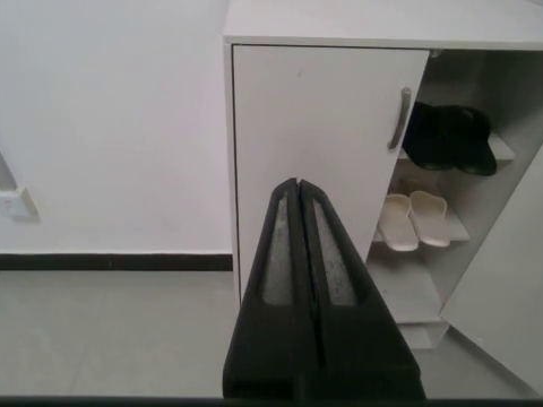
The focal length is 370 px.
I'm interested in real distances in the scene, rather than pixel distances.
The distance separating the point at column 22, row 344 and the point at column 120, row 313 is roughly 24 centimeters.
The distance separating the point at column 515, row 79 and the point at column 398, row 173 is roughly 31 centimeters.
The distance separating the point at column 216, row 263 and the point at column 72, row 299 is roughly 41 centimeters.
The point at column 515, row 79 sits 66 centimeters from the camera.
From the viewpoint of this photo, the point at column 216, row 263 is 110 centimeters away.
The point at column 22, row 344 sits 94 centimeters from the camera.
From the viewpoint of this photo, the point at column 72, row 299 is 103 centimeters away.
